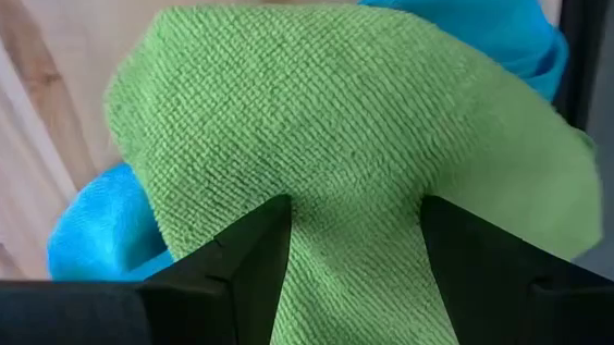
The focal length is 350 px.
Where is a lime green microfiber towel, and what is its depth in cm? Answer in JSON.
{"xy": [338, 128], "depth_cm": 10.0}
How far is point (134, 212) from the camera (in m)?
0.150
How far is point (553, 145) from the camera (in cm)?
11.9
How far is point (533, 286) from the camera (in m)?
0.058
